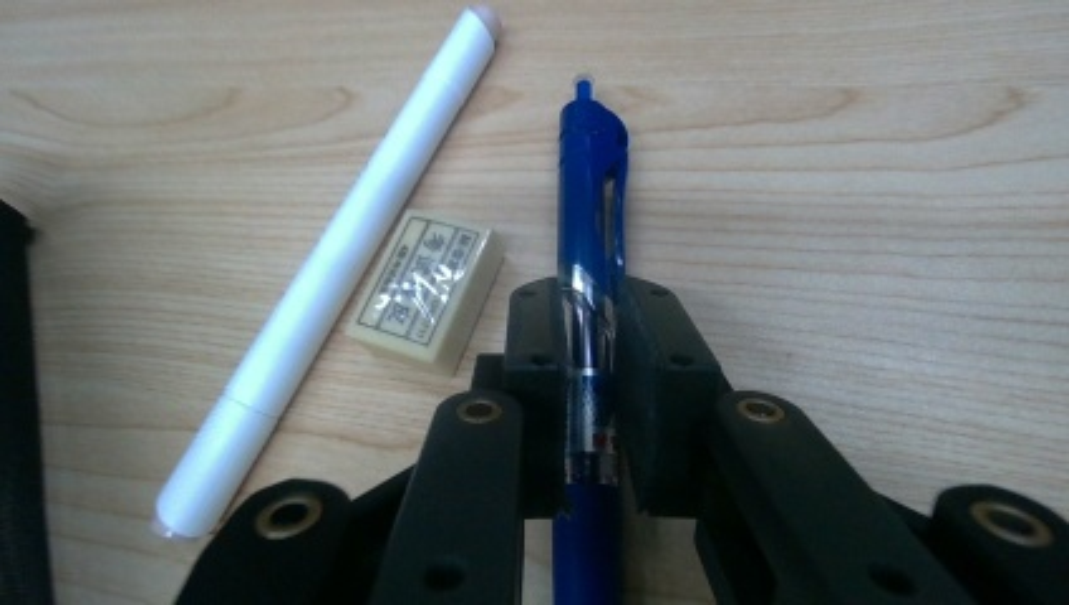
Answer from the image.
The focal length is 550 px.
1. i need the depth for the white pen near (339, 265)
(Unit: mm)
about 125 mm
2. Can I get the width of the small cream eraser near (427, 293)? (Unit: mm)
about 25 mm
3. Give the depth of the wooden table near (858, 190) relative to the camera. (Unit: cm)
about 11.8 cm
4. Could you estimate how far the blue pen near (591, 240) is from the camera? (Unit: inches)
about 3.8 in
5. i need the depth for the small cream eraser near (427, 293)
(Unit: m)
about 0.114 m
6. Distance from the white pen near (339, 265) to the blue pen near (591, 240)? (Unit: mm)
about 62 mm
